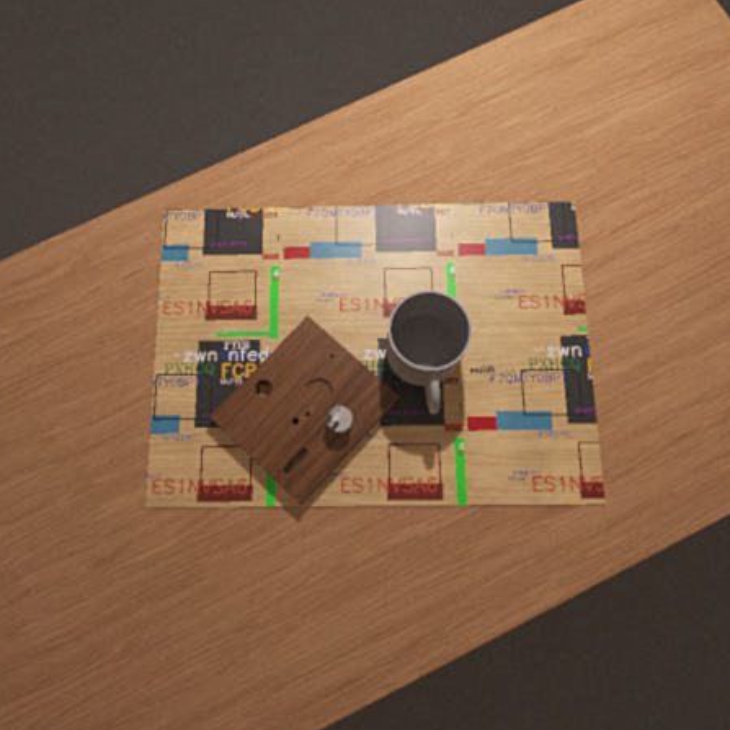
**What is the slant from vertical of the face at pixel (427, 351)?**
about 90°

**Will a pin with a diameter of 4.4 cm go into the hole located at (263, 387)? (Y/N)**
N

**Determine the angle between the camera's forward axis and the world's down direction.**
about 14°

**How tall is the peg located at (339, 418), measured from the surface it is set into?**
about 2.1 cm

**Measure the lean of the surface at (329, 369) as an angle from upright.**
about 89°

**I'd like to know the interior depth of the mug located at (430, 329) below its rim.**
about 7.9 cm

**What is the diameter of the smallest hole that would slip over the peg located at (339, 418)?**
about 2.9 cm

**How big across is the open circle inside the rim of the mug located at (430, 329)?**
about 8.5 cm

